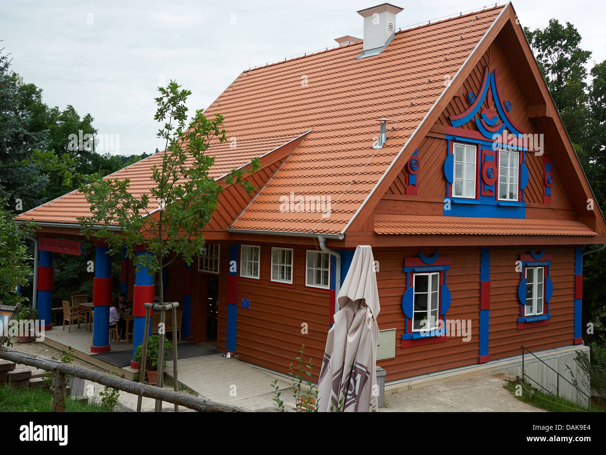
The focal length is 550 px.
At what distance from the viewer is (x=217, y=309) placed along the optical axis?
15846 mm

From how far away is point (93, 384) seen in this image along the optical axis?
1106cm

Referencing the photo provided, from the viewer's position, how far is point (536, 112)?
1545 centimetres

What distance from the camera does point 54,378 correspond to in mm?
6848

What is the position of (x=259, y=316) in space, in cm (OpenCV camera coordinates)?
(-105, 213, 1336)

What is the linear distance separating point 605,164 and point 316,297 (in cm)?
1721

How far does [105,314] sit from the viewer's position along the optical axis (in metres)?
14.0

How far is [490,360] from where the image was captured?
47.1ft

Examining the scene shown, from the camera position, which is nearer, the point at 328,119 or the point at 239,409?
the point at 239,409

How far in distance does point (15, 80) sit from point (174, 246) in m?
17.6

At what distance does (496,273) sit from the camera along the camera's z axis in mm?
14629

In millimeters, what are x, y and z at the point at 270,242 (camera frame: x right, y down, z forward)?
(-761, 342, 12847)

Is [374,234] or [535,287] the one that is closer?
[374,234]

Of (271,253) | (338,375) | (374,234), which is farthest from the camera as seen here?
(271,253)

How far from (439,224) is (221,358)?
621 cm

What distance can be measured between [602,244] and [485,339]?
240 inches

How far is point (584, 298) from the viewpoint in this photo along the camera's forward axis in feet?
70.4

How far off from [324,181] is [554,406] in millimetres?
6903

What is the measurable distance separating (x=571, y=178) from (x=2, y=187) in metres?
19.6

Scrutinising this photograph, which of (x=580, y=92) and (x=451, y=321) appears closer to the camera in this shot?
(x=451, y=321)

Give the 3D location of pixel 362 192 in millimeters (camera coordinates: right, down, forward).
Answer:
(1212, -708, 11284)

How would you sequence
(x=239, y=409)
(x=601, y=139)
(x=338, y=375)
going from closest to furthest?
(x=239, y=409) < (x=338, y=375) < (x=601, y=139)

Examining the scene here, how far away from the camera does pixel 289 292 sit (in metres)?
12.6
